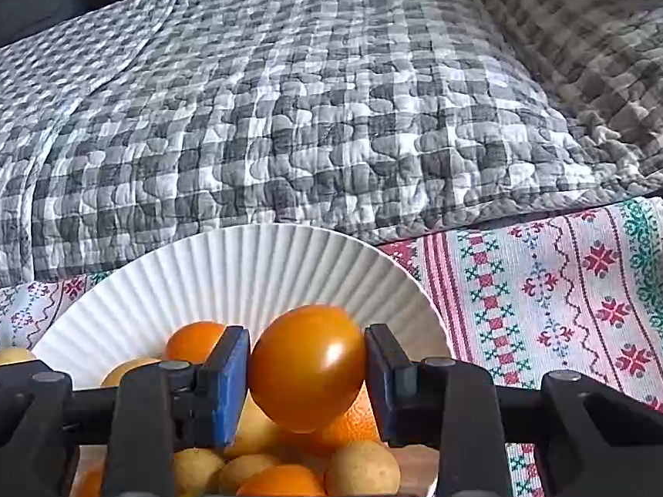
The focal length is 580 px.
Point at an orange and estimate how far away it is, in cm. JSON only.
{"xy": [307, 367], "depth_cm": 12.8}
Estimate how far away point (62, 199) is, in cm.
37.5
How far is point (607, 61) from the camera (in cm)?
33.0
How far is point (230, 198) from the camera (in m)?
0.342
